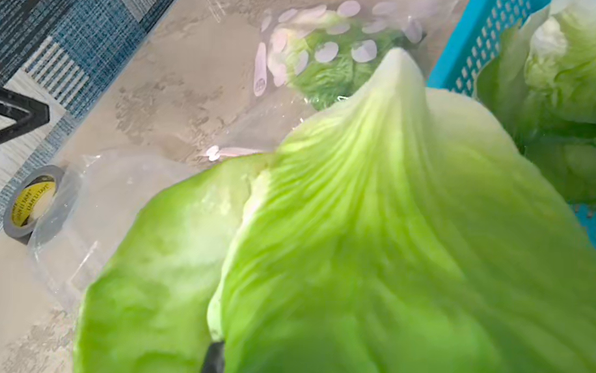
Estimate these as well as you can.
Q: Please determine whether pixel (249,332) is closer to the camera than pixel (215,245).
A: Yes.
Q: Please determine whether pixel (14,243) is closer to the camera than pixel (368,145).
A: No.
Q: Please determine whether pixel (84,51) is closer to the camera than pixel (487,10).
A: No.
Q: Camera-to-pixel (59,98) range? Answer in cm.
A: About 71.3 centimeters.
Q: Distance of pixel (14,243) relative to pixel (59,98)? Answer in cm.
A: About 25.1 centimeters.
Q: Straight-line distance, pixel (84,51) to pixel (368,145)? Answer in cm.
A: About 75.4 centimeters.
